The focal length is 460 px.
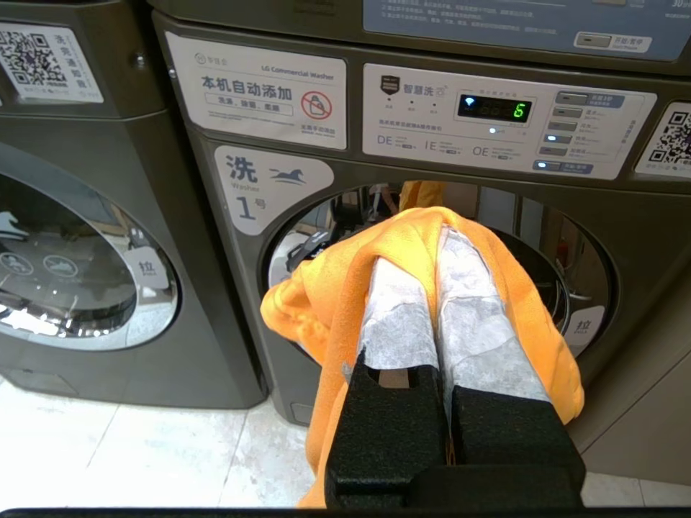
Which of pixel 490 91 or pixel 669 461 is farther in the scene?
pixel 669 461

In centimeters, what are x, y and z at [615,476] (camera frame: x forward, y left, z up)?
(112.3, -68.6, -55.4)

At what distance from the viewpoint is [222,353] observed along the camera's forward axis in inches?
40.27

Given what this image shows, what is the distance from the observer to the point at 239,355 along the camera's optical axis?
105.1cm

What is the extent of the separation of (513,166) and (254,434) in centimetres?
98.6

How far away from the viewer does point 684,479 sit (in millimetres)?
1072

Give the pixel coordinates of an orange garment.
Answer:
(328, 303)

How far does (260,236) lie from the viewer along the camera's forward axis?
2.225ft

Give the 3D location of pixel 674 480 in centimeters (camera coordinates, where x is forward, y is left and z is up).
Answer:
(109.1, -82.1, -55.5)

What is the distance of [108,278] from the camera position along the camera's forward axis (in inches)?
33.95

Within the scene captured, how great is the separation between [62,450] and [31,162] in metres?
0.844

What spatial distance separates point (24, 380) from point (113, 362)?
1.046 ft

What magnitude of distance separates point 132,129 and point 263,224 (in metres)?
0.198

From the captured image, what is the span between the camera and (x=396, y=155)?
519mm

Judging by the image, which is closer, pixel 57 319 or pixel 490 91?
pixel 490 91

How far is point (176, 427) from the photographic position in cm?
122.6

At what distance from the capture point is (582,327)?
0.714 metres

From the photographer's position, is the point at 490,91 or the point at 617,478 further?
the point at 617,478
